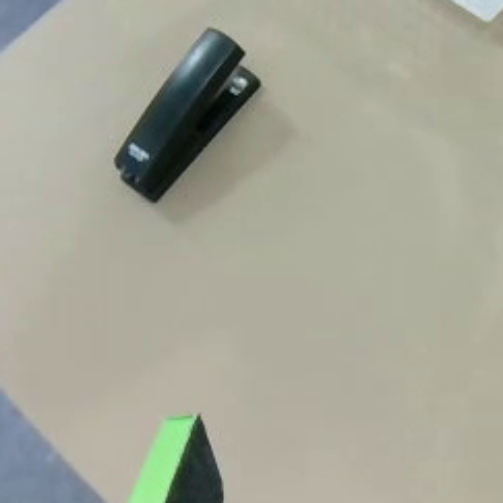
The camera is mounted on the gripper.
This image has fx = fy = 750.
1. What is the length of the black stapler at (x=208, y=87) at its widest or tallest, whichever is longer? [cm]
Probably 11.6cm.
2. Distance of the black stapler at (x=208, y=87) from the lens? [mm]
About 487mm.
